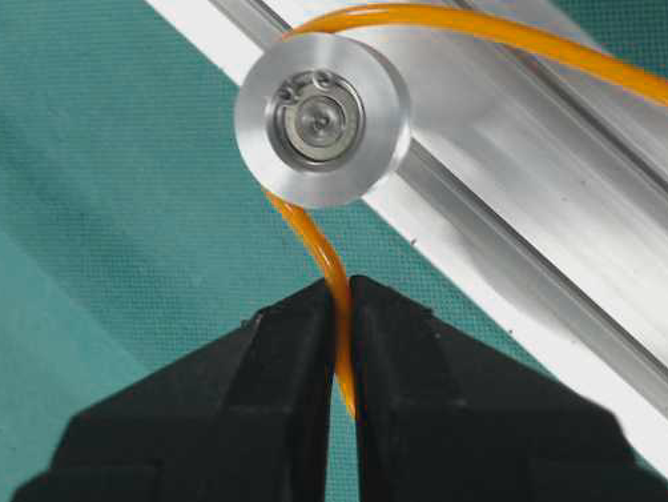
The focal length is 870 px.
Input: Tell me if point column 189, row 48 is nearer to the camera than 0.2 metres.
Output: nope
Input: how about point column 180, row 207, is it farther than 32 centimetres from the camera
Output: nope
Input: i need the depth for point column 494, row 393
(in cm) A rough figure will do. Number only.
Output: 9
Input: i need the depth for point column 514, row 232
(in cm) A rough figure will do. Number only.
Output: 21
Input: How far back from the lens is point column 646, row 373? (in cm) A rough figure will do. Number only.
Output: 20
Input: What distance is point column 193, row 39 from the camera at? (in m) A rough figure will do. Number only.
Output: 0.22
